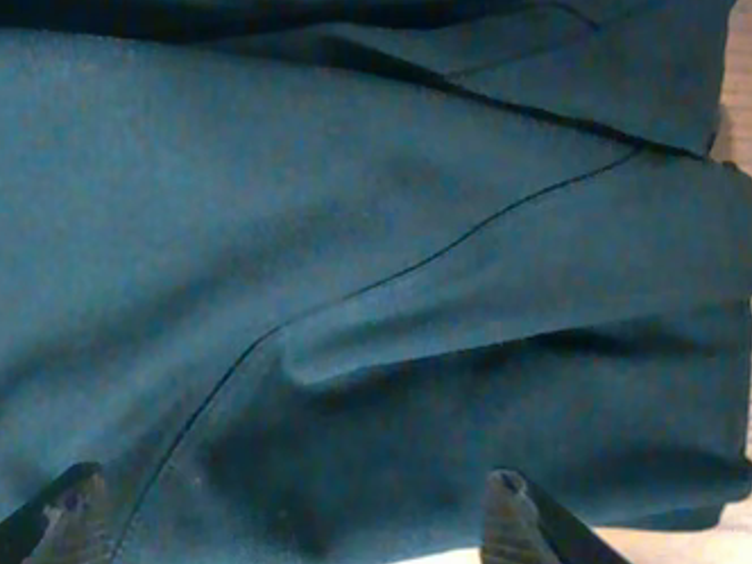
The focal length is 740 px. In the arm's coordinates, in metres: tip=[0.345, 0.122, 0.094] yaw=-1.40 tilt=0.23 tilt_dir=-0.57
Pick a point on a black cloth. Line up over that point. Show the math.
Black cloth: pixel (216, 198)
Going straight down, the gripper lands at: (243, 315)
Error right in the image ≈ -0.006 m
Error up in the image ≈ 0.028 m
Image right, in the arm's axes = (cos(yaw), sin(yaw)) = (cos(-1.40), sin(-1.40)) = (0.170, -0.985)
Image up, in the arm's axes = (-sin(yaw), cos(yaw)) = (0.985, 0.170)
Move = error right × image right + error up × image up = -0.006 × (0.170, -0.985) + 0.028 × (0.985, 0.170) = (0.027, 0.011) m
New position = tip + move = (0.345, 0.122) + (0.027, 0.011) = (0.372, 0.133) m
Length of the move = √(0.027² + 0.011²) = 0.029 m
Lined up before moving (within 0.02 m)? 0.029 ≥ 0.02, so no
